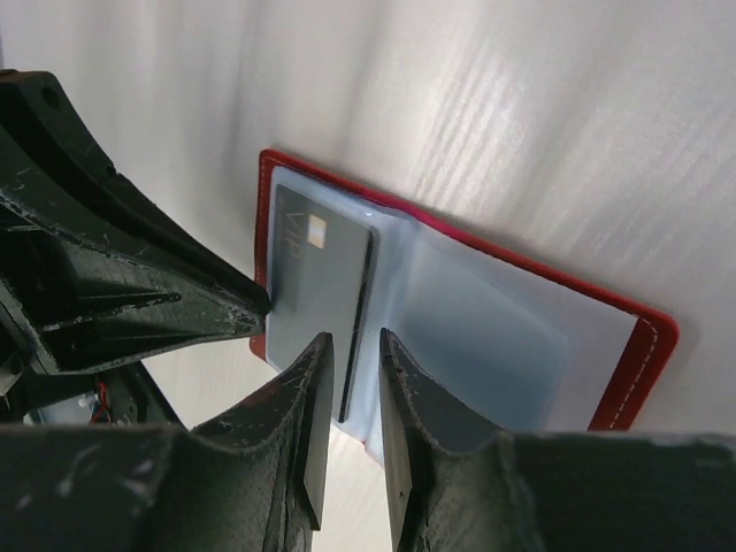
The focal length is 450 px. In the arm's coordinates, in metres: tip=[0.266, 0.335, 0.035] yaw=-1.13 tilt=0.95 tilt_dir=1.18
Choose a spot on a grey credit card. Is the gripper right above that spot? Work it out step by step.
Grey credit card: at (320, 247)
Where the gripper would land: (380, 331)
Offset right in the picture ≈ -0.026 m
Offset up in the picture ≈ 0.027 m
Picture right, in the arm's axes = (cos(yaw), sin(yaw)) = (cos(-1.13), sin(-1.13)) = (0.427, -0.904)
Picture up, in the arm's axes = (-sin(yaw), cos(yaw)) = (0.904, 0.427)
Move = offset right × picture right + offset up × picture up = -0.026 × (0.427, -0.904) + 0.027 × (0.904, 0.427) = (0.013, 0.035) m
Goal = tip + move = (0.266, 0.335) + (0.013, 0.035) = (0.279, 0.370) m
Length of the move = √(0.013² + 0.035²) = 0.037 m
Lined up (within 0.02 m)? 0.037 ≥ 0.02, so no
